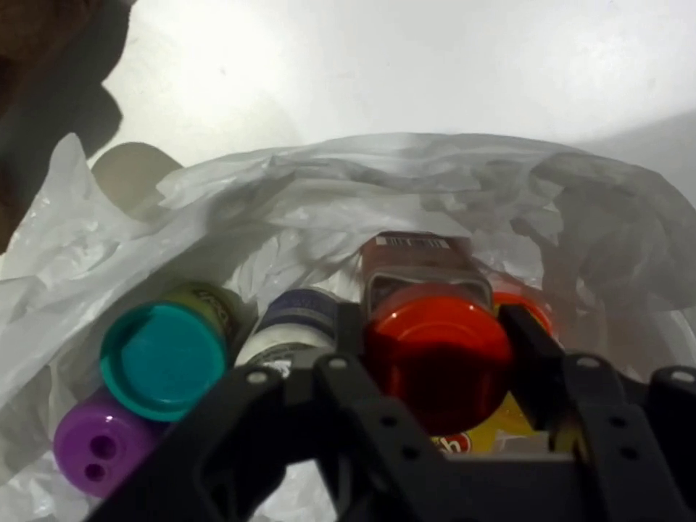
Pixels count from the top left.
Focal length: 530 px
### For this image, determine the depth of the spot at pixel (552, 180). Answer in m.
0.19 meters

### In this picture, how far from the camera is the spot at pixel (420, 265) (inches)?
7 inches

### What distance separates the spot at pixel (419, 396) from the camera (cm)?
16 centimeters

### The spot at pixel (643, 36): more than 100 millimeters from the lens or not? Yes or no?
Yes

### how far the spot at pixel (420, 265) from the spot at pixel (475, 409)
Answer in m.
0.05 meters

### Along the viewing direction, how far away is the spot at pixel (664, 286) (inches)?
8 inches

